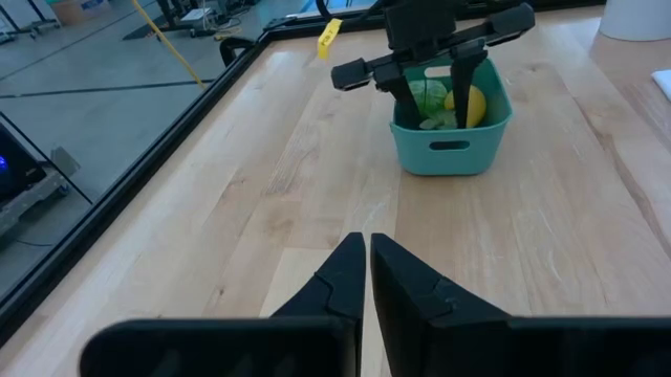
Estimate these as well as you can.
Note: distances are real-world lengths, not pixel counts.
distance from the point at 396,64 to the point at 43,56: 581.0 centimetres.
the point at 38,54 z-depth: 438.0 centimetres.
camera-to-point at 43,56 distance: 434.0 centimetres.
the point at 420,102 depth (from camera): 37.2 centimetres.
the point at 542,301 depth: 22.6 centimetres.
